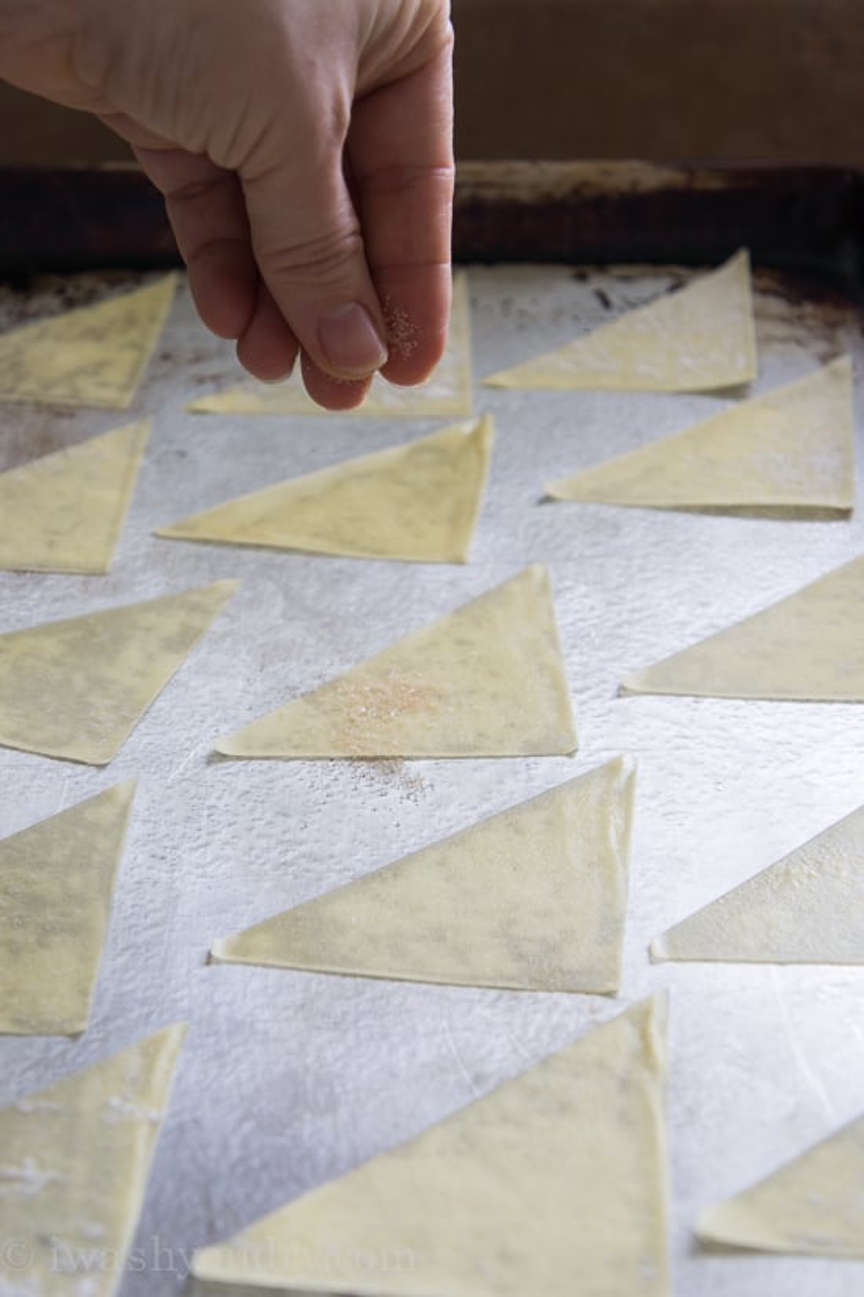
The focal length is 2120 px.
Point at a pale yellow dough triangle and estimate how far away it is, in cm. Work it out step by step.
Position in the image: (495, 1192)
Endpoints: (203, 1277), (660, 1131)
Apparent size = √((660 − 203)² + (1277 − 1131)²) = 480 px
Physical size ≈ 8.6 cm
Distance from the camera = focal length × physical size / apparent size = 2120 × 8.6 / 480 = 38.0 cm
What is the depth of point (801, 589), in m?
0.51
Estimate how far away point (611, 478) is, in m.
0.54
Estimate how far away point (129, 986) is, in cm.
41.4
